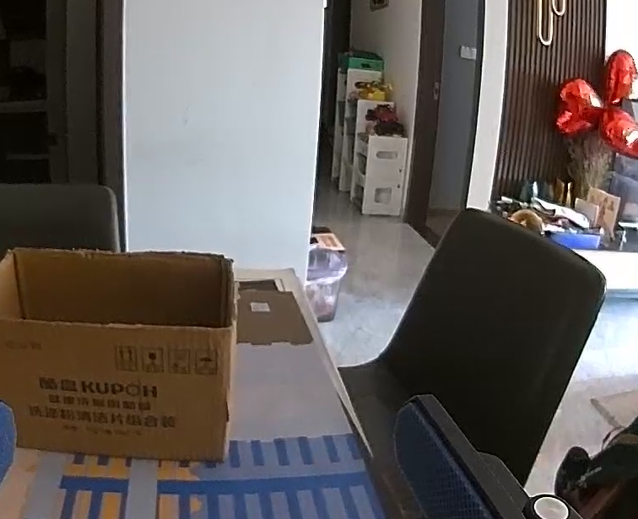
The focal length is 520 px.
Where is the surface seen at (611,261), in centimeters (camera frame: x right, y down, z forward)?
(166.9, 1.6, 260.7)

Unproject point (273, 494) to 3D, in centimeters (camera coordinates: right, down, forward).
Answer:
(-3.2, 20.6, 42.4)

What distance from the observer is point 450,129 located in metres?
3.644

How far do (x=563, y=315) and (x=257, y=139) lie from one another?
1106 millimetres

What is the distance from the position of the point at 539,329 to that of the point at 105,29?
1356mm

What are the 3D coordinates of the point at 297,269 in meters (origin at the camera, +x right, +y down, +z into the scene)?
(-0.072, 0.034, 1.744)

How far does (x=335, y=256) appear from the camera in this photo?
7.615 feet

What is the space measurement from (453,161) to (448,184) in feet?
0.591

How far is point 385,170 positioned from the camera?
381.2 cm

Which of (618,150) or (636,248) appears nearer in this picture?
(618,150)

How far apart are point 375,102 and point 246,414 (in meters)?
3.742

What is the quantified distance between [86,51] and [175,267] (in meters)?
1.322

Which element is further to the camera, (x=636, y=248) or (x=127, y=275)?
(x=636, y=248)

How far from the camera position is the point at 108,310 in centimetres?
52.0

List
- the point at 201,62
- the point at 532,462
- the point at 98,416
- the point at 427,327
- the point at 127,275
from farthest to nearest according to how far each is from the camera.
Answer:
the point at 201,62 > the point at 427,327 > the point at 532,462 > the point at 127,275 > the point at 98,416

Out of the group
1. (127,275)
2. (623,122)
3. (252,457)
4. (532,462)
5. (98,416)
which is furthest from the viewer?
(623,122)

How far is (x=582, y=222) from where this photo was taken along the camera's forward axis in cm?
241.9

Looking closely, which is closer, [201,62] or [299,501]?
[299,501]

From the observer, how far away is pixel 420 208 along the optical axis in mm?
3861

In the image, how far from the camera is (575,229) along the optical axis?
2.384 meters

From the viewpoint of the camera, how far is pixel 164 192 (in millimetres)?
1548

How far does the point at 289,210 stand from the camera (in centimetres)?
166.3

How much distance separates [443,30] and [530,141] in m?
1.340
